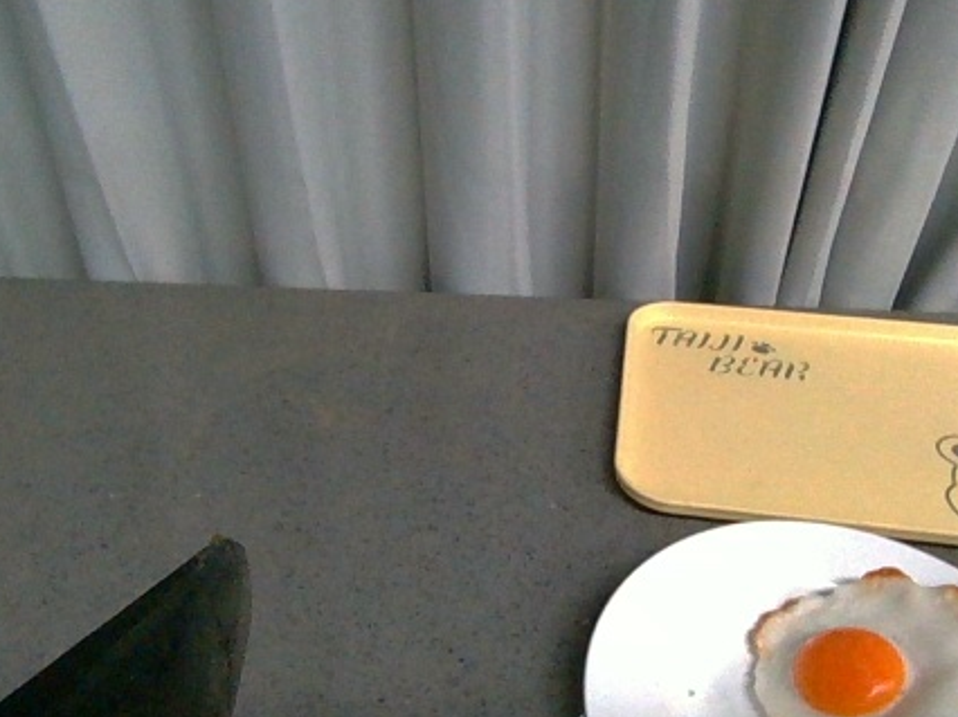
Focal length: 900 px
Should the fried egg go left or right, in this view, to end up in line with the gripper?
Left

To steer the gripper away from the fried egg, which vertical direction in the image is correct?
Up

